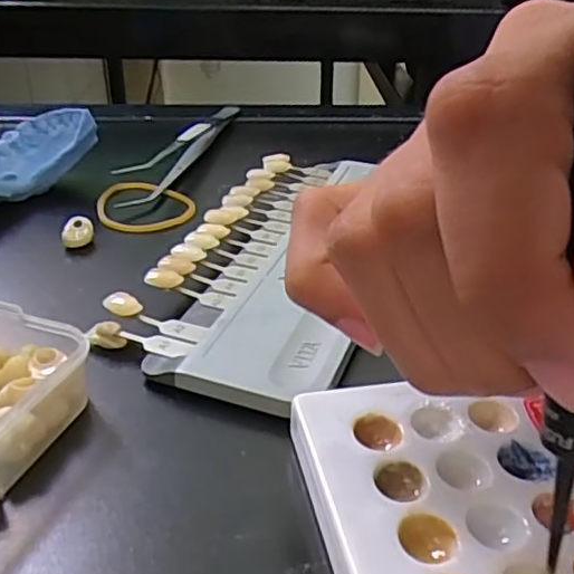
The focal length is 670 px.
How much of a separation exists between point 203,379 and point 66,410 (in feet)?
0.11

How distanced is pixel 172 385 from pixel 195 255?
0.06 metres

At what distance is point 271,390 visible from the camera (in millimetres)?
163

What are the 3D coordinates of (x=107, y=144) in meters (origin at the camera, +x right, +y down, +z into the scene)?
(-0.099, -0.079, 0.367)

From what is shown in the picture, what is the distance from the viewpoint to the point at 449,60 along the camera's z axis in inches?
19.01

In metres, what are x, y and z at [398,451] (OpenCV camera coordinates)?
(0.023, 0.034, 0.139)

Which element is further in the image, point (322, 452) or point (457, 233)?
point (322, 452)

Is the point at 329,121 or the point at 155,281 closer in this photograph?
the point at 155,281

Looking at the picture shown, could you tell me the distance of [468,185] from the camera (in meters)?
0.08

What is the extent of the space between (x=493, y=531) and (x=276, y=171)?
178mm

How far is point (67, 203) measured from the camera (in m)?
0.28

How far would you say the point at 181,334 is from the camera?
0.612 feet

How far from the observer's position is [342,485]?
13.2 cm

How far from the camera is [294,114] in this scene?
1.264ft

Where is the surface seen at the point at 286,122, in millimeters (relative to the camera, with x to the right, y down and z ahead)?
(0, -94, 377)

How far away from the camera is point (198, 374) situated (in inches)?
6.59

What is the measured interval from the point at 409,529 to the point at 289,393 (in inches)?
1.89

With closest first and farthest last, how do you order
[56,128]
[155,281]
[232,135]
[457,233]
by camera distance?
[457,233]
[155,281]
[56,128]
[232,135]

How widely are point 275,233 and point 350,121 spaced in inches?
6.49

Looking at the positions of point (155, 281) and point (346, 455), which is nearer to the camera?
point (346, 455)

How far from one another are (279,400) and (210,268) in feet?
0.21

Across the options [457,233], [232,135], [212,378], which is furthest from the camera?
[232,135]

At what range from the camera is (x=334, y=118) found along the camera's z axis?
14.83 inches
